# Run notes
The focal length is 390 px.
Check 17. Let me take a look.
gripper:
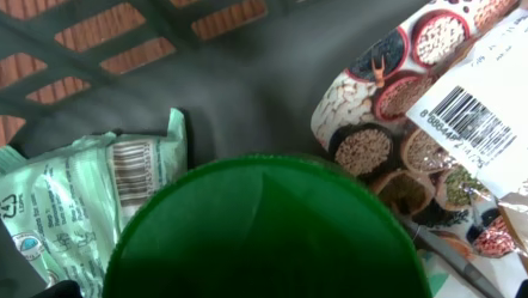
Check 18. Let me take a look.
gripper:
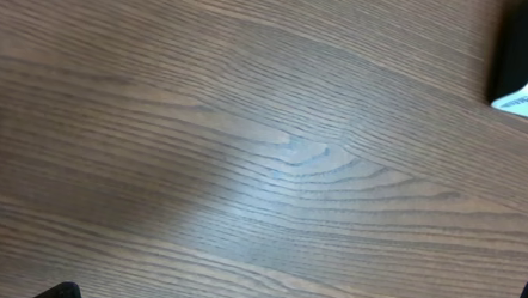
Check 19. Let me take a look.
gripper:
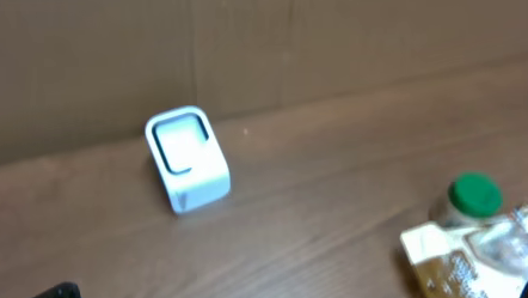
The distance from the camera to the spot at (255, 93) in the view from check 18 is 349 mm.
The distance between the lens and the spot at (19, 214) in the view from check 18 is 315 mm.
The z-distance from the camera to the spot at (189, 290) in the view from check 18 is 338 mm.
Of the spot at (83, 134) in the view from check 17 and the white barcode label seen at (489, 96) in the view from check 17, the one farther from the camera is the spot at (83, 134) in the view from check 17.
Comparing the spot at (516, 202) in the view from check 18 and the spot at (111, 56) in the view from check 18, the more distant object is the spot at (516, 202) in the view from check 18.
